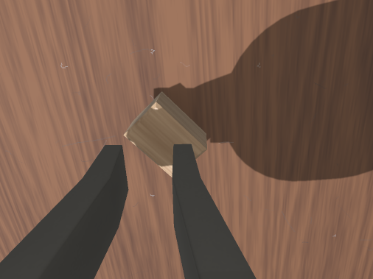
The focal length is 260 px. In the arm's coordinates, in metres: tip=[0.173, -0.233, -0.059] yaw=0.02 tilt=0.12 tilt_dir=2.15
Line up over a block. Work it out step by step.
Block: at (165, 132)
Where the gripper would land: (155, 151)
Offset right in the picture ≈ 0.004 m
Offset up in the picture ≈ 0.010 m
Picture right, in the arm's axes = (cos(yaw), sin(yaw)) = (cos(0.02), sin(0.02)) = (1.000, 0.020)
Picture up, in the arm's axes = (-sin(yaw), cos(yaw)) = (-0.020, 1.000)
Move = offset right * picture right + offset up * picture up = 0.004 * (1.000, 0.020) + 0.010 * (-0.020, 1.000) = (0.004, 0.010) m
New position = tip + move = (0.173, -0.233) + (0.004, 0.010) = (0.177, -0.223) m
Length of the move = sqrt(0.004^2 + 0.010^2) = 0.011 m
Lined up already (within 0.02 m)? 0.011 < 0.02, so yes
